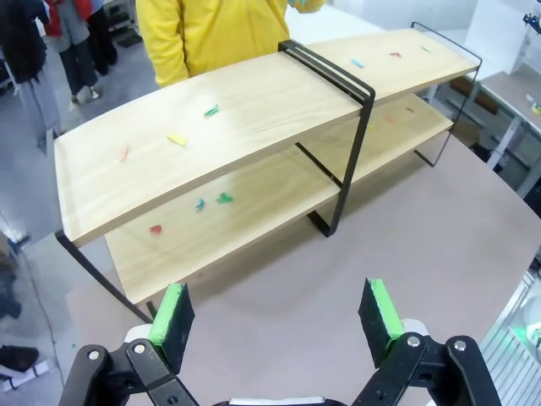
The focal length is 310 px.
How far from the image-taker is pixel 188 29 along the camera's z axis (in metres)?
0.728

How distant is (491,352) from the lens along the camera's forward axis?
1.965 ft

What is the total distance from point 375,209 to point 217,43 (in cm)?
61.2

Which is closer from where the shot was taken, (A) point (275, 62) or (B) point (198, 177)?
(B) point (198, 177)

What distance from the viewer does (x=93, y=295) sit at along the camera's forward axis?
0.573 metres

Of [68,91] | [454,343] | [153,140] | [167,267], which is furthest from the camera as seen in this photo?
[68,91]

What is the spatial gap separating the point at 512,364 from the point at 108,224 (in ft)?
3.204

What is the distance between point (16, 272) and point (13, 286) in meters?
0.100

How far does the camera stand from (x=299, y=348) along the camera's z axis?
1.717ft

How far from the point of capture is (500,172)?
72.49 inches

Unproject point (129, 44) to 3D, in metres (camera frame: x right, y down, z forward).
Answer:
(-1.726, -2.001, 3.118)

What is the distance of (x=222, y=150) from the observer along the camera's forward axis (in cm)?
33.9

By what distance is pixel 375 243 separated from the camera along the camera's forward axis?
654 millimetres

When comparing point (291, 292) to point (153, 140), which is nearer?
point (153, 140)

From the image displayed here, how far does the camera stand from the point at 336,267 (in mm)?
620

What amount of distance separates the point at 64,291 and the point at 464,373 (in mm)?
1916

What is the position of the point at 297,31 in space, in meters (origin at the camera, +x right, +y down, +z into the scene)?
(0.138, -0.880, 1.359)

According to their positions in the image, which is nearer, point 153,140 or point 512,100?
point 153,140

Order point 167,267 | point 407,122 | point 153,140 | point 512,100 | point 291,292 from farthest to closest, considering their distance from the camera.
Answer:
point 512,100
point 407,122
point 291,292
point 167,267
point 153,140

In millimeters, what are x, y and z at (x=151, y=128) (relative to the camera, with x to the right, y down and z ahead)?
(-151, -100, 363)

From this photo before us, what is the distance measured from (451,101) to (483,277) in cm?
211.5

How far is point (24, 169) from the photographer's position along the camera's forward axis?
195.3 centimetres

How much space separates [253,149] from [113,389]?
291 mm
